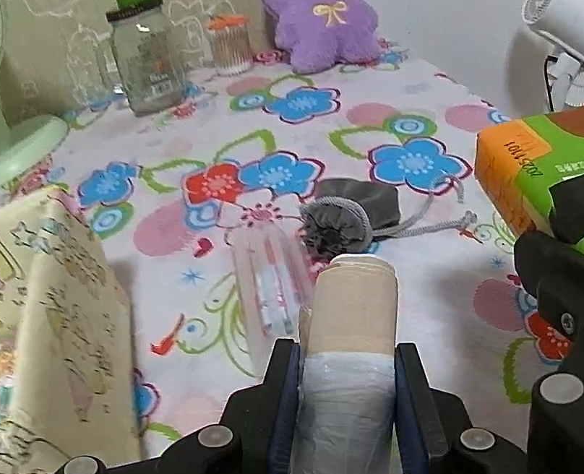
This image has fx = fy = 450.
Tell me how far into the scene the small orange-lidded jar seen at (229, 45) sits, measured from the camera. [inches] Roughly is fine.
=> Close to 22 in.
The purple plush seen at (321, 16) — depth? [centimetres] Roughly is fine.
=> The purple plush seen at (321, 16) sits about 50 cm away.
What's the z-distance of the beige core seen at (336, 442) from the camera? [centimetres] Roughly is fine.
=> It's roughly 10 cm from the lens.
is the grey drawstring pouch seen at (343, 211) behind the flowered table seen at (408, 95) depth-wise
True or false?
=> false
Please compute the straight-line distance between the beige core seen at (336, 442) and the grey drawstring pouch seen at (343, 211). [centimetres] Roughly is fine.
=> Around 17 cm, point to point.
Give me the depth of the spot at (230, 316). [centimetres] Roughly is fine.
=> 26 cm.
